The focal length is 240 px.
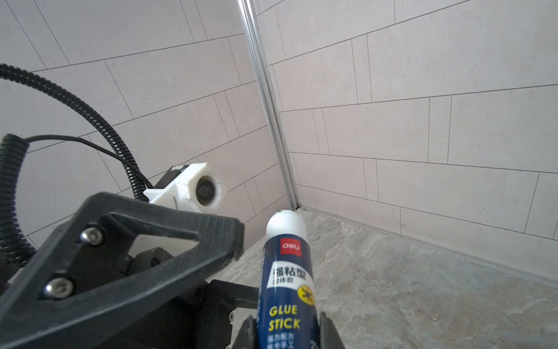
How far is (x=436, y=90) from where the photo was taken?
1.511 ft

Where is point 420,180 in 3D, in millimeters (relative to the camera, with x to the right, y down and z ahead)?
(337, 16, 545)

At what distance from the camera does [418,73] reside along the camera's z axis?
47.4cm

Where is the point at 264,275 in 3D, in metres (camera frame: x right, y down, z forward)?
(-0.006, 0.043, 0.104)

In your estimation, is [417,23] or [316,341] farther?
[417,23]

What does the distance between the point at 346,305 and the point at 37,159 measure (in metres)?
0.684

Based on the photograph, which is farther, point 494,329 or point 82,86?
point 82,86

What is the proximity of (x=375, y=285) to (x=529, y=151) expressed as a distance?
36.0 centimetres

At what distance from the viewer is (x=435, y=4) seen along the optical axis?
420 millimetres

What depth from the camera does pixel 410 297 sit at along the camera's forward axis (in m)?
0.450

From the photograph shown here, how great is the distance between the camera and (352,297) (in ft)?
1.597

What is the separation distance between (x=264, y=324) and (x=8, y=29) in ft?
2.226

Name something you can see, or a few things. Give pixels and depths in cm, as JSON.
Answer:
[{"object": "uncapped glue stick", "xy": [288, 281], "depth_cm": 9.4}]

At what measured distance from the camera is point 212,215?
99mm

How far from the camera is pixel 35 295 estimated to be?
0.085 meters

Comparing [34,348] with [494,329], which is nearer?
[34,348]

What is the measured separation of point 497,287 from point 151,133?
2.702ft

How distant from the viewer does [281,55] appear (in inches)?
28.44
